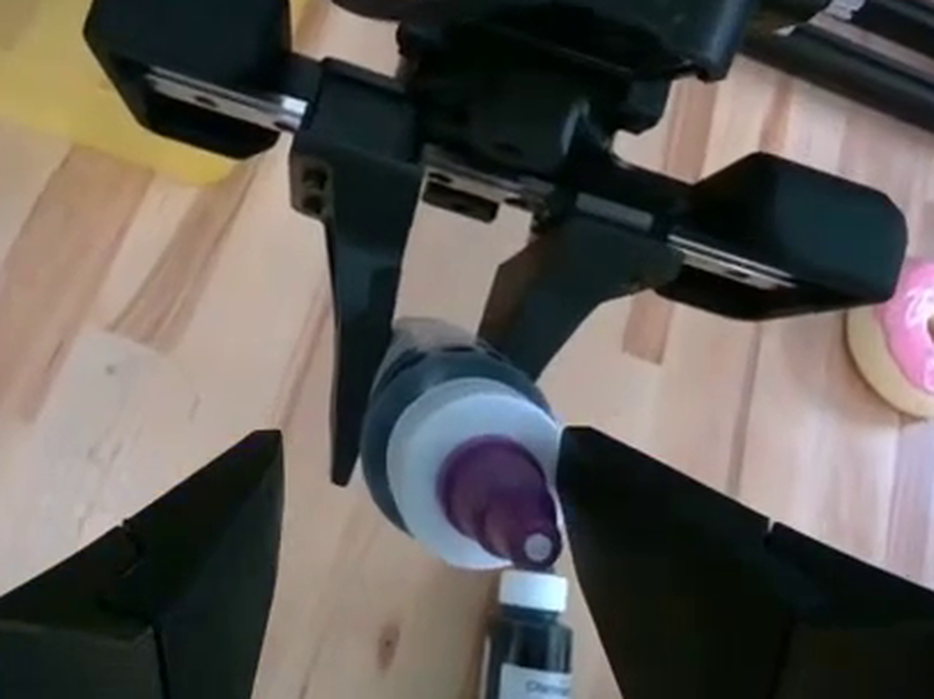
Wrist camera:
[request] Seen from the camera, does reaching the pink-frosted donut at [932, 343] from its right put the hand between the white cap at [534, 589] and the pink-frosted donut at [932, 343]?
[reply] No
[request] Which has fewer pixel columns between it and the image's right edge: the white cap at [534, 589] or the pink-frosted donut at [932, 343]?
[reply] The pink-frosted donut
